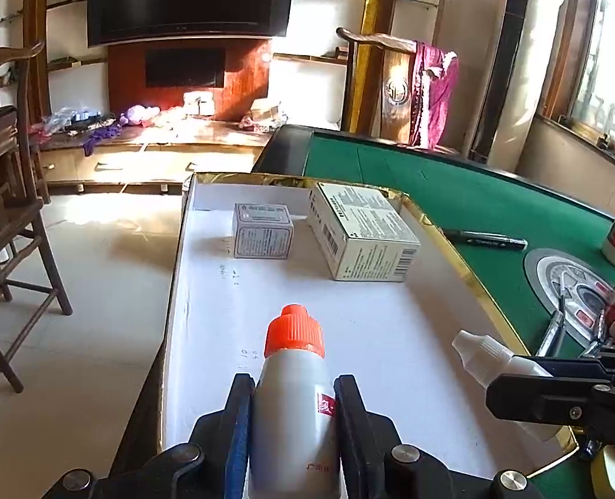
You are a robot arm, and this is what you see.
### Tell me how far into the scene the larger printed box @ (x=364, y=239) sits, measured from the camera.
276 mm.

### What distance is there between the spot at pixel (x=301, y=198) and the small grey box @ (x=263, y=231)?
85 mm.

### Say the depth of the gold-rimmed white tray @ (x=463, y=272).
289 mm.

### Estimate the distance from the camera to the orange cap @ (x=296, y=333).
113 mm.

